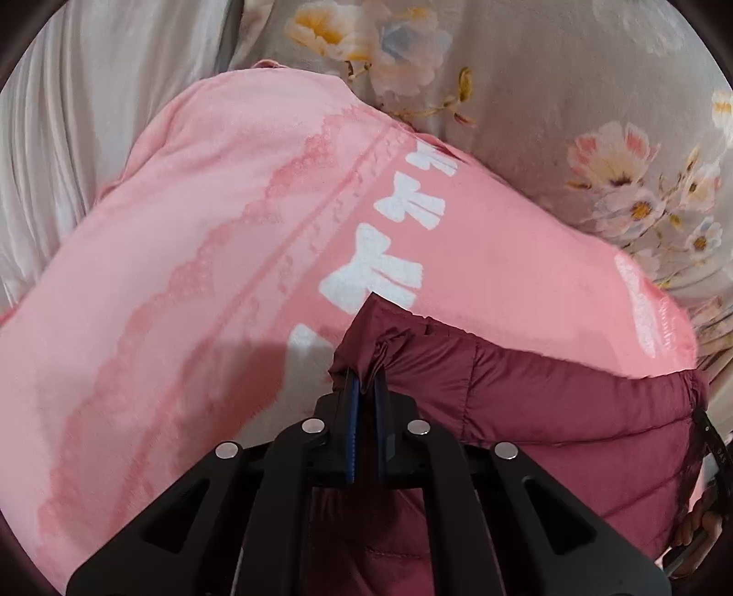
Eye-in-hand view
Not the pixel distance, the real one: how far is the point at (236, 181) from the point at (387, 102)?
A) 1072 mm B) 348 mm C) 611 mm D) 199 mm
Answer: B) 348 mm
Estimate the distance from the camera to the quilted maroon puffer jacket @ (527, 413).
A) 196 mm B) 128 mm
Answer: A) 196 mm
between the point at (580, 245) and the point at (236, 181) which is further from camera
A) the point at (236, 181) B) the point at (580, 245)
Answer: B) the point at (580, 245)
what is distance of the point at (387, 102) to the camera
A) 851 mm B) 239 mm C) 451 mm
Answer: C) 451 mm
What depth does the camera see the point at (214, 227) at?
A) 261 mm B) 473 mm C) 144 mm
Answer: A) 261 mm
